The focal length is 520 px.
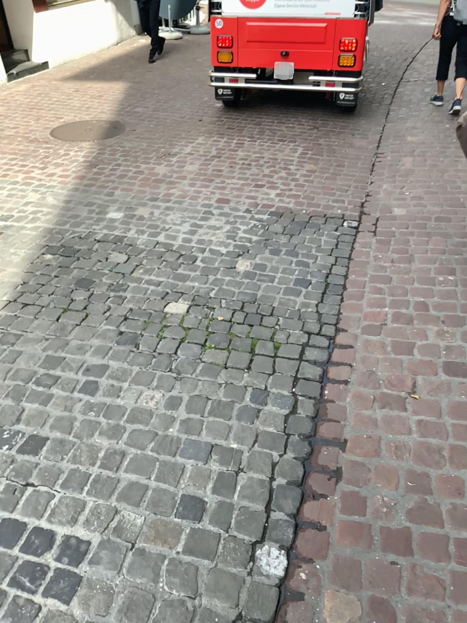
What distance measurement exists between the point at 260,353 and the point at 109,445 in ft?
2.57

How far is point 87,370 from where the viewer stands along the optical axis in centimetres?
219

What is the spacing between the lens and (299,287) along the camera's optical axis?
279 cm

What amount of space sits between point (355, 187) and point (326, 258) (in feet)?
3.93

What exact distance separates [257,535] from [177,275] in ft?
5.26

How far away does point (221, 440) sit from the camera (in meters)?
1.89

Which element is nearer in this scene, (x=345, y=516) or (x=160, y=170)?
(x=345, y=516)

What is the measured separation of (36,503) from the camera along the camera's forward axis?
1.65m

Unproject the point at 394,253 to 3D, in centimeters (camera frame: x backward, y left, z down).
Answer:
(-307, -95, -30)

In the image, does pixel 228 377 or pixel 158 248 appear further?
pixel 158 248

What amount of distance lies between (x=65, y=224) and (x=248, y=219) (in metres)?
1.21

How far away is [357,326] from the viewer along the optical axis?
2.47 meters

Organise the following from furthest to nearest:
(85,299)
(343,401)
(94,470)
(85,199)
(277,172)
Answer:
(277,172) → (85,199) → (85,299) → (343,401) → (94,470)

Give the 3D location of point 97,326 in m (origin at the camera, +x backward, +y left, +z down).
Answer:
(-2.46, 0.64, 0.10)

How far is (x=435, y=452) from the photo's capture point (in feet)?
5.91

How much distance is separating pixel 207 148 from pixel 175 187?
3.07 feet

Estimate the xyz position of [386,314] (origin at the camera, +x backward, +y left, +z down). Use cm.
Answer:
(-253, -75, 4)

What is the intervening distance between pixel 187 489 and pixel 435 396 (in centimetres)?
102

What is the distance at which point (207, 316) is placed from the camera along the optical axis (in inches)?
100

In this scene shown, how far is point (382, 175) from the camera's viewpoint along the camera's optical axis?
4.21m

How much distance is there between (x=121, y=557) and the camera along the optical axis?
1508 mm

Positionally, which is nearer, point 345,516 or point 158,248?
point 345,516

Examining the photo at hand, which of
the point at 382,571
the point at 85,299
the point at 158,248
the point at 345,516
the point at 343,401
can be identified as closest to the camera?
the point at 382,571
